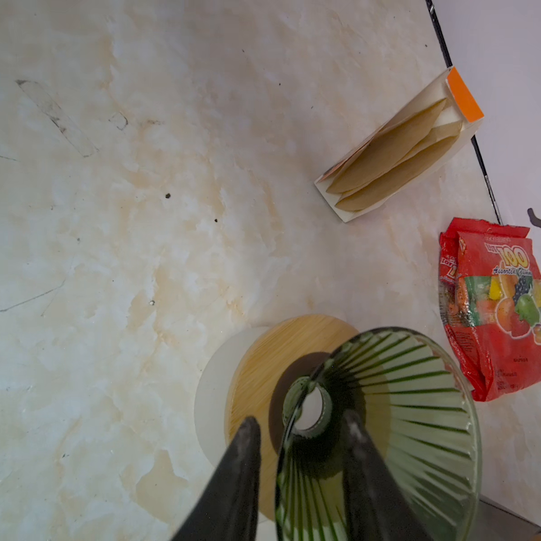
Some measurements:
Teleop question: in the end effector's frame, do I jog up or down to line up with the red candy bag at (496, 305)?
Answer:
down
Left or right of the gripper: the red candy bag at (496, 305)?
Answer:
right
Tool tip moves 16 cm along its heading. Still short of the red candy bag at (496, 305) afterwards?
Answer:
yes
